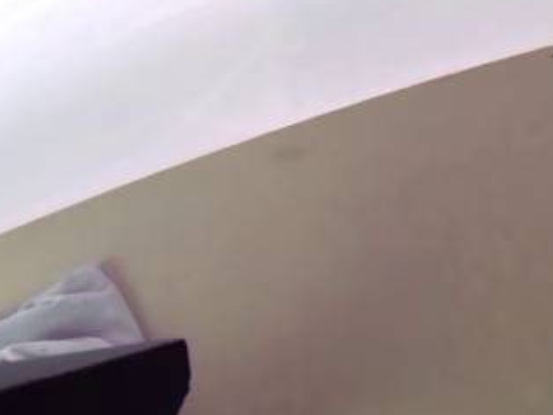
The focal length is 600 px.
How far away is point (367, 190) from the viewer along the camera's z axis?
52.6 centimetres

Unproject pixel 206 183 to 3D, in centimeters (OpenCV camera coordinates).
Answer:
(-7.1, -2.4, 60.8)

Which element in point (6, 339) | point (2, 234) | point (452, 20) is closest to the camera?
point (6, 339)

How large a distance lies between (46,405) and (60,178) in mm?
663

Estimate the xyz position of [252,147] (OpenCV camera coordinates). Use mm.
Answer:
(-26, -62, 616)

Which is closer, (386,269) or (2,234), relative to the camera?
(386,269)

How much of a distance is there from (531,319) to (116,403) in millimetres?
375

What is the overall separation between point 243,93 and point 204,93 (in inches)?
1.62

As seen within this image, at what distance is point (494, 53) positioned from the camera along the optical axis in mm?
622

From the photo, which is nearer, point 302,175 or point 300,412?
point 300,412

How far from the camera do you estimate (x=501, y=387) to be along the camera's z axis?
373 mm

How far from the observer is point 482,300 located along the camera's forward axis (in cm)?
42.0

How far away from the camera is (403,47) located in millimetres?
610

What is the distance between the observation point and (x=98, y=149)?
66.5 centimetres

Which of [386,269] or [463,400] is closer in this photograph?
[463,400]

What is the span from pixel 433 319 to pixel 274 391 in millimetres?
130

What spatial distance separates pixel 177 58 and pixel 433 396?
1.337 ft

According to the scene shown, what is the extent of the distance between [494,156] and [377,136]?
0.12m

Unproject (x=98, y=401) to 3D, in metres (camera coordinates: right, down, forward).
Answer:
(-0.026, 0.027, 0.080)

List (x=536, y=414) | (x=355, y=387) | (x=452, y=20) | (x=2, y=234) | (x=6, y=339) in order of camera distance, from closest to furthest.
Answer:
(x=536, y=414) → (x=355, y=387) → (x=6, y=339) → (x=452, y=20) → (x=2, y=234)

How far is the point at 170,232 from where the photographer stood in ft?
1.92

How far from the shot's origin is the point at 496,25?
1.955 feet

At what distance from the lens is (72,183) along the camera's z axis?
697 mm
